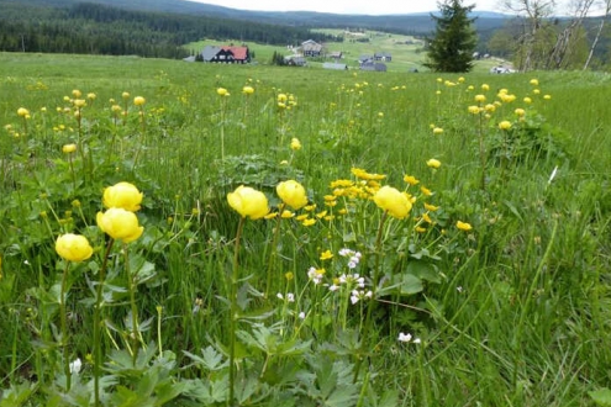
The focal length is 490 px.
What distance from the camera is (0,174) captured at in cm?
278

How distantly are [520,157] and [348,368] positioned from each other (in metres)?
2.62

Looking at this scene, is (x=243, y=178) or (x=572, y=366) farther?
(x=243, y=178)

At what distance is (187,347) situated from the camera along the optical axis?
148cm

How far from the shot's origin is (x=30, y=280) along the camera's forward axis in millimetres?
1753

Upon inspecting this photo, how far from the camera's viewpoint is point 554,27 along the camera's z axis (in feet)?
157

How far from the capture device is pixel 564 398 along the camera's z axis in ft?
4.19

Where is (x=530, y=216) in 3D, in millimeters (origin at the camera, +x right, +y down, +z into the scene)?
(978, 55, 2186)

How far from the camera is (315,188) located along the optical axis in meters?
2.63

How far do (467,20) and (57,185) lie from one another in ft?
125

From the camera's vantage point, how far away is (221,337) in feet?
4.76

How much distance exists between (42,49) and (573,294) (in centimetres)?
7595

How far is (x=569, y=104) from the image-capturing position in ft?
19.8

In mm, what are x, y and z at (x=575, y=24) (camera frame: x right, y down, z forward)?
(22441, -14967, 41414)

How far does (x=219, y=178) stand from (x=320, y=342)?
1333 mm

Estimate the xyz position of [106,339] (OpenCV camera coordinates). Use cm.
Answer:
(-58, 39, 140)

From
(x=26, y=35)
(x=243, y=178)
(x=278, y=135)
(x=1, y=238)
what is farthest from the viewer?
(x=26, y=35)

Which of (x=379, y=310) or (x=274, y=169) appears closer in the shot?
(x=379, y=310)

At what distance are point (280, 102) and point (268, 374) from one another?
2913 mm

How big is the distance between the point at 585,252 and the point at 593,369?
2.08 ft

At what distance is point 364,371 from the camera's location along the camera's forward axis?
4.23 ft

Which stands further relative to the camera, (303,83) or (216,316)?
(303,83)

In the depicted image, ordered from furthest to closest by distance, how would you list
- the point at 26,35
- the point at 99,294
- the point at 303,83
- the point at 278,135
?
the point at 26,35
the point at 303,83
the point at 278,135
the point at 99,294
